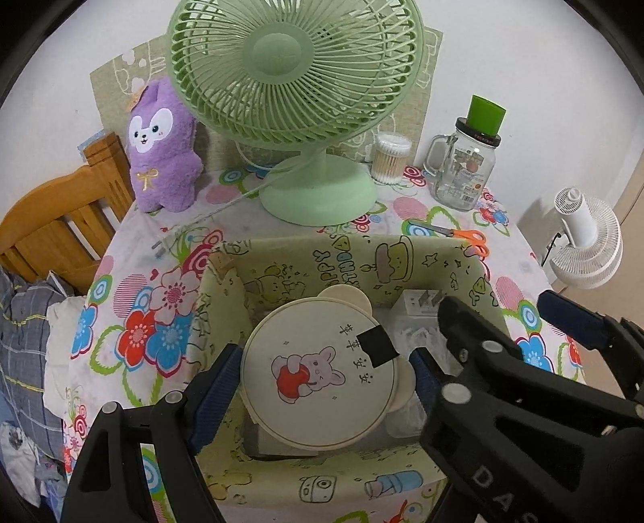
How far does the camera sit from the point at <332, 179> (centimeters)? about 33.4 cm
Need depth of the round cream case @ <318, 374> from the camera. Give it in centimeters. about 10.6 cm
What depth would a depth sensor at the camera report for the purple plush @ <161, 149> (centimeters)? about 25.3 cm
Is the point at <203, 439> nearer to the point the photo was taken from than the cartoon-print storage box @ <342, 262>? yes
